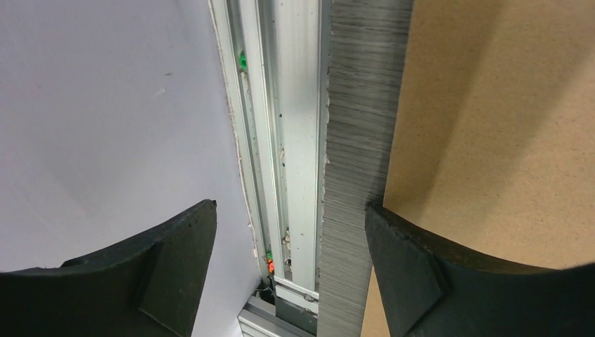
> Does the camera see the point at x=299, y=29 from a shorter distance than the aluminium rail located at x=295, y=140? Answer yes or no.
Yes.
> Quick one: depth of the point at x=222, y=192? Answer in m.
0.243 metres.
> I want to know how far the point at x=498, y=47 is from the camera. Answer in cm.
8.6 centimetres.
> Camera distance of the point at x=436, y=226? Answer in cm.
13.4 centimetres.
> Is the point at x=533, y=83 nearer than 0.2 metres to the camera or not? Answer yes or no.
Yes.
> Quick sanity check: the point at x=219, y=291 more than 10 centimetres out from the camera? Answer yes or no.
Yes.
